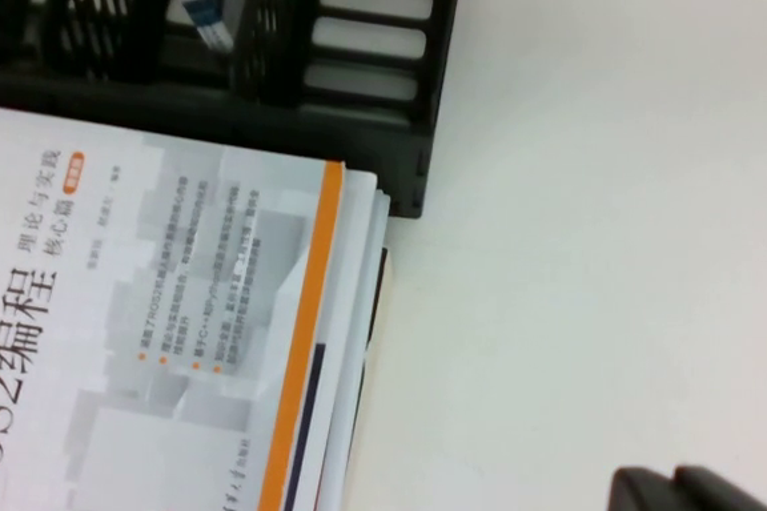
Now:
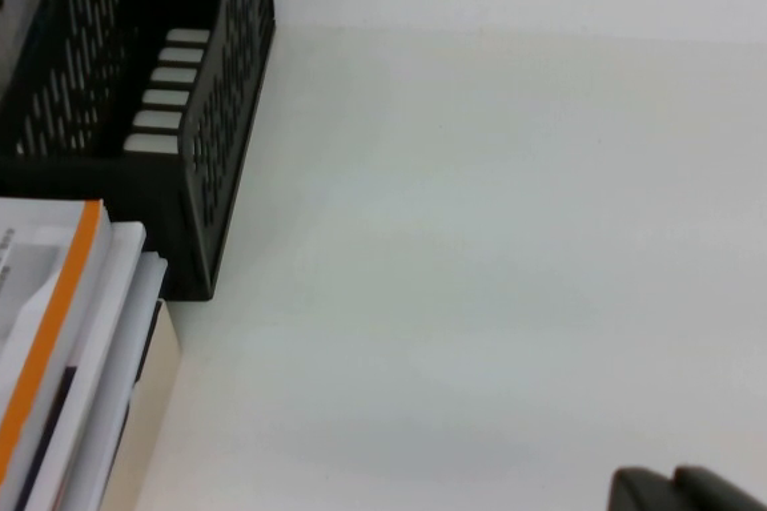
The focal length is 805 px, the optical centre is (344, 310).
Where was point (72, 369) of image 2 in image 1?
[321, 346]
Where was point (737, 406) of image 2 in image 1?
out of view
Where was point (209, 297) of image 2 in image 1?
[419, 215]
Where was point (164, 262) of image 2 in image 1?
[387, 199]
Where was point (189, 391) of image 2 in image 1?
[402, 322]
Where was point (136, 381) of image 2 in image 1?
[368, 341]
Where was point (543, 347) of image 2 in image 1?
[762, 304]
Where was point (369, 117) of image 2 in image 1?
out of view
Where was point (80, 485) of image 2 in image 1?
[333, 455]
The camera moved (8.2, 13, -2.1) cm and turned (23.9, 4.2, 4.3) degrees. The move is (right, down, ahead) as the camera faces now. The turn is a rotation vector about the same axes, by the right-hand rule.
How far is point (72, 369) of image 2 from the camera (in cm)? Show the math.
In image 1: (321, 346)
Lens distortion: small
Corrected for the turn = (321, 346) rotated by (-23.9, -4.2, -4.3) degrees = (272, 716)
Parallax in y = 716 - 369 = 347 px
Pixels from centre = 716 - 310 = 406 px
Depth = (focal length * move down - pixels from centre * move ahead) / parallax = (805 * 13 - 406 * (-2.1)) / 347 = (10465 - (-852.6)) / 347 = 11317.6 / 347 = 32.6 cm
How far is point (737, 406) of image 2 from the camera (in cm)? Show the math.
In image 1: out of view, so can't triangulate
Estimated depth: about 38.4 cm
